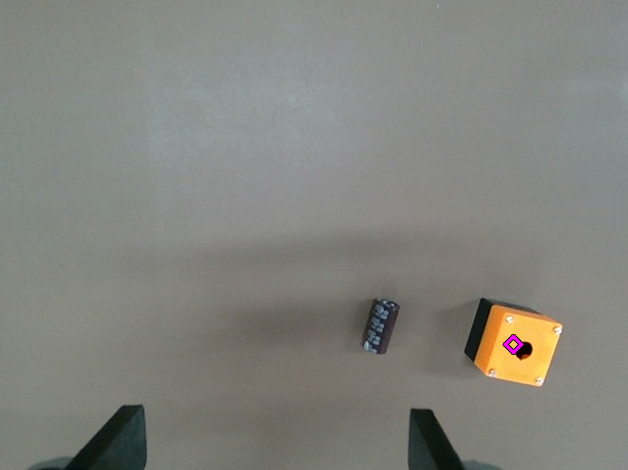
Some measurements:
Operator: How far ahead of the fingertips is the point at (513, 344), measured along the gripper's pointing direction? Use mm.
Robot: 339
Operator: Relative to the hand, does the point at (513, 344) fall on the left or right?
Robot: right
